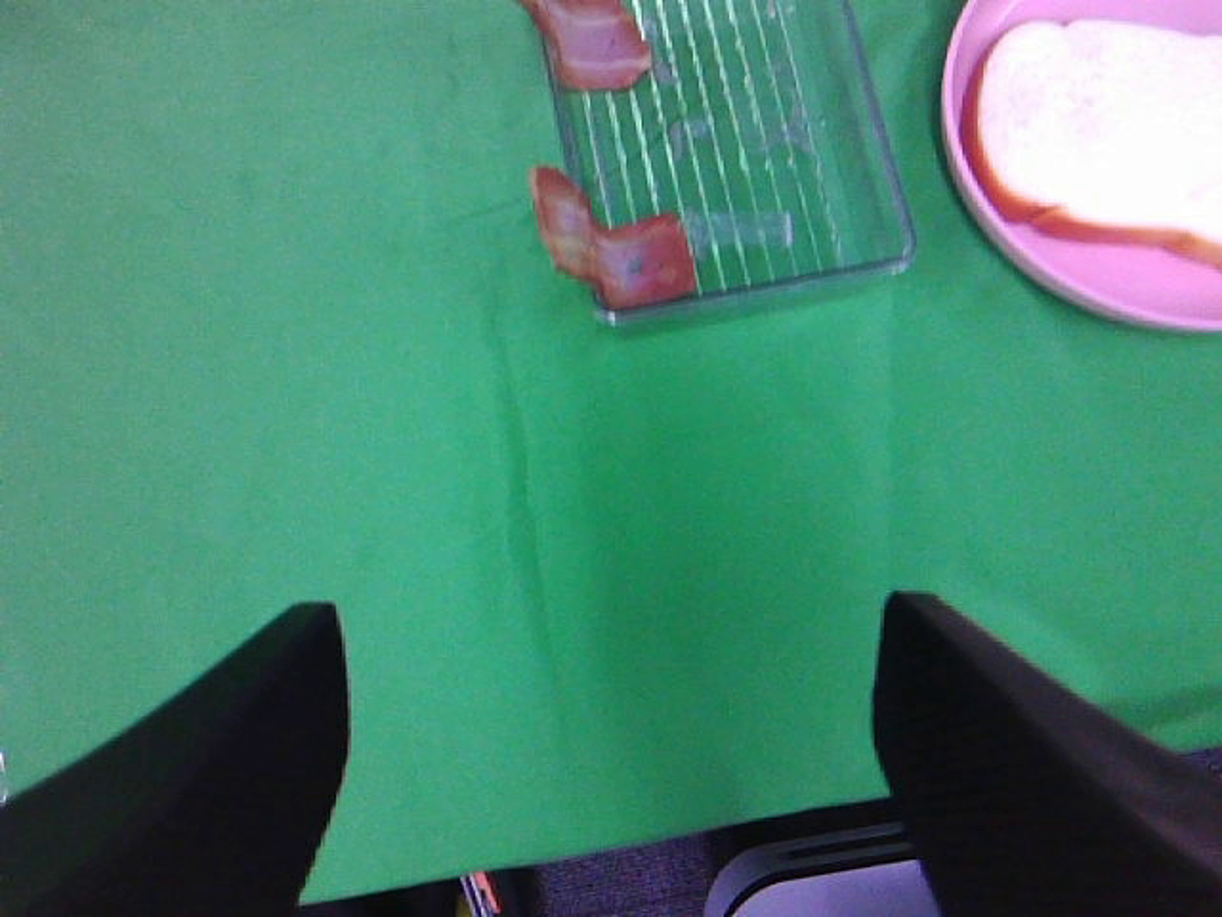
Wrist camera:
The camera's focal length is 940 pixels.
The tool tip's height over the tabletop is 28.5 centimetres.
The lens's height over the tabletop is 41.0 centimetres.
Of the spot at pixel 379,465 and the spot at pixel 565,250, the spot at pixel 379,465 is lower.
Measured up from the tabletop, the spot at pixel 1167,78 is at 2.7 centimetres.
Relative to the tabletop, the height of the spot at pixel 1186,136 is 2.7 centimetres.
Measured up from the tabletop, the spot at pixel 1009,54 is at 2.4 centimetres.
